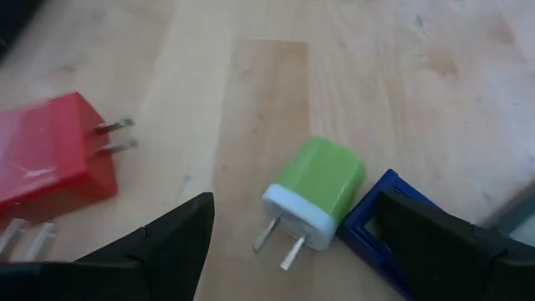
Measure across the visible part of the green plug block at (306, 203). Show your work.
Physical size: about 2.8 cm
Edge pixels: (271, 184), (339, 221)
Size in the image = sqrt((339 - 271)^2 + (221 - 184)^2) = 77 px
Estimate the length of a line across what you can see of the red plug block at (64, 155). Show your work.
Physical size: about 5.0 cm
Edge pixels: (58, 97), (70, 210)
Size in the image = sqrt((70 - 58)^2 + (210 - 97)^2) = 114 px
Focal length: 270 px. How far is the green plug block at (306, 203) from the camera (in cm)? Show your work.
Depth = focal length * physical size / size in the image = 270 * 2.8 / 77 = 9.8 cm
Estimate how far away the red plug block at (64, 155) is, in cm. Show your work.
Depth = focal length * physical size / size in the image = 270 * 5.0 / 114 = 11.8 cm
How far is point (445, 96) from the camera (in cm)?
15.6
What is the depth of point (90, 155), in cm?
11.2
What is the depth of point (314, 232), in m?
0.098
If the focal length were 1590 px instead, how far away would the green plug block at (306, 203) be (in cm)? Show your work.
Depth = focal length * physical size / size in the image = 1590 * 2.8 / 77 = 57.8 cm
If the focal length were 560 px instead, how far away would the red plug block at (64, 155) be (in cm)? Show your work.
Depth = focal length * physical size / size in the image = 560 * 5.0 / 114 = 24.6 cm
